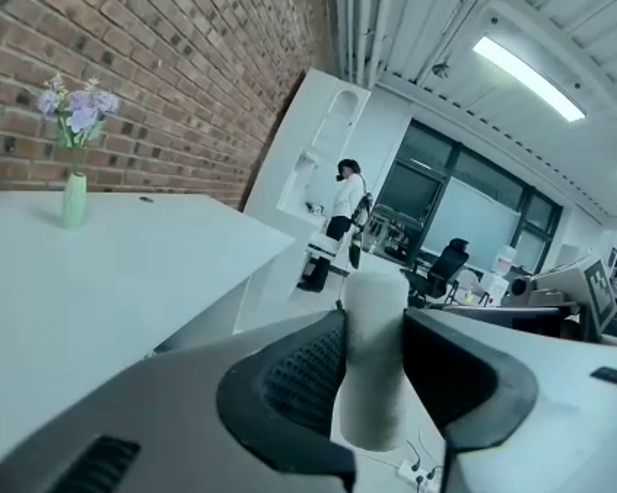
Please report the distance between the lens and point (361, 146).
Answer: ~287 cm
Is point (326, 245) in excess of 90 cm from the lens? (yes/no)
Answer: Yes
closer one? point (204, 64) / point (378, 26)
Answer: Point (204, 64)
